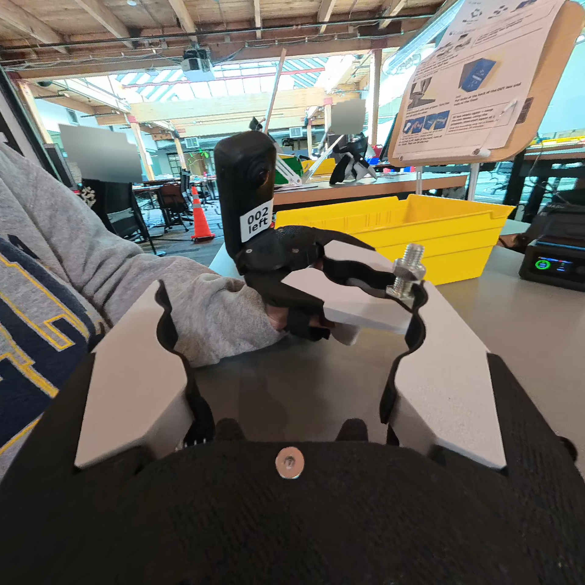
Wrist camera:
nearer the camera, point (x=442, y=242) or point (x=125, y=43)	Point (x=442, y=242).
point (x=167, y=218) depth value	4392 mm.
deeper object, point (x=446, y=288) vs point (x=400, y=176)	Point (x=400, y=176).
direct distance point (x=167, y=218)–point (x=400, y=176)	4438 mm.
